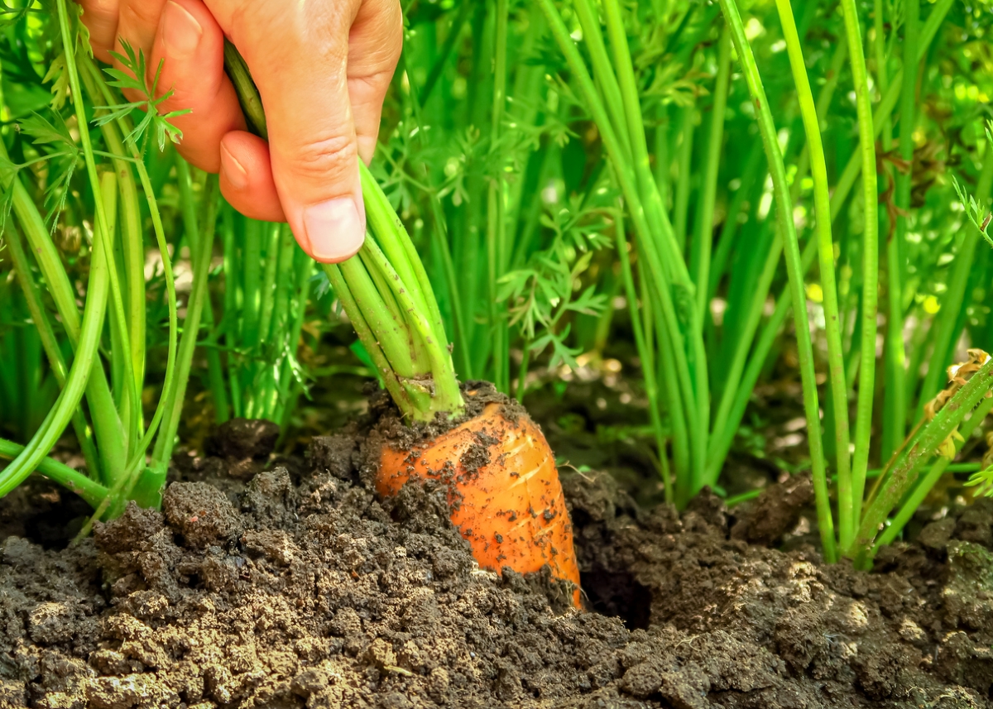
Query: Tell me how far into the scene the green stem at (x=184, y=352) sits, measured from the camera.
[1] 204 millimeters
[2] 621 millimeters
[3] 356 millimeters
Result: [3]
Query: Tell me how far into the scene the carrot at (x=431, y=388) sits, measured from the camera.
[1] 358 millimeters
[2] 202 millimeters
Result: [1]
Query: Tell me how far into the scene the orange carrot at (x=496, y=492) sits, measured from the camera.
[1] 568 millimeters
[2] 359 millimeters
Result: [2]
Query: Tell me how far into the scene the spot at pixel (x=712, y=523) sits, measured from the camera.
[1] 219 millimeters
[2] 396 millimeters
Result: [2]
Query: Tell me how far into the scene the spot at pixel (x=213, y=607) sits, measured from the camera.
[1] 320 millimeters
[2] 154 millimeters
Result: [1]
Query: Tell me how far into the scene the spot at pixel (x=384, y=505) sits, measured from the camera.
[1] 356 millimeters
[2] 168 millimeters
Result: [1]
